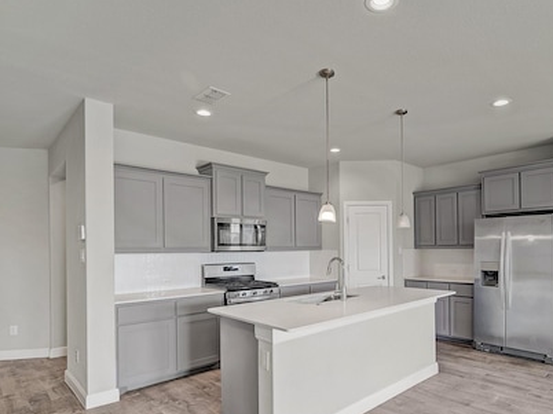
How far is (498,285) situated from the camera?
440 centimetres

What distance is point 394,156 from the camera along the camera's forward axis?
5.45 metres

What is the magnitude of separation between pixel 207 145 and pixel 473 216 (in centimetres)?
378

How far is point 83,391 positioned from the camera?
3522mm

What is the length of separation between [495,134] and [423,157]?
129 cm

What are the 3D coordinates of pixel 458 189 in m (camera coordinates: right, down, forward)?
(2.69, -0.26, 5.35)

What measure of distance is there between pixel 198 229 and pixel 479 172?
3781mm

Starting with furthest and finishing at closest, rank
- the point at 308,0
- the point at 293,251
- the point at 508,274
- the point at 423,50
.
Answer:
the point at 293,251, the point at 508,274, the point at 423,50, the point at 308,0

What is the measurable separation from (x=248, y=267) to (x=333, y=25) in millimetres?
3654

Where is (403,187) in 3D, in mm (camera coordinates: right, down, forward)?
(2022, -292, 5837)

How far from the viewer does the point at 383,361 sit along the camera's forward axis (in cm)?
318

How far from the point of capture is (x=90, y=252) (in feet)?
11.6

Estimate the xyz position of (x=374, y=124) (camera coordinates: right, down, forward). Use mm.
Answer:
(1077, -869, 4093)

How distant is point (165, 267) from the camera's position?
473 cm

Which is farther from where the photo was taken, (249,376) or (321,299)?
(321,299)

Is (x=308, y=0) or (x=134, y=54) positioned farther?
(x=134, y=54)

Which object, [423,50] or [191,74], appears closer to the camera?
[423,50]

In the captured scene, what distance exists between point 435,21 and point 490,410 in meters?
2.94

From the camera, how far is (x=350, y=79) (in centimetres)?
302

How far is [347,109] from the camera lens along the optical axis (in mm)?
3671

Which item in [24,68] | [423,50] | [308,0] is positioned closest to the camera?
[308,0]

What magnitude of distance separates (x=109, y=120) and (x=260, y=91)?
1.41m

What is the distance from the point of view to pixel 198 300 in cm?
423
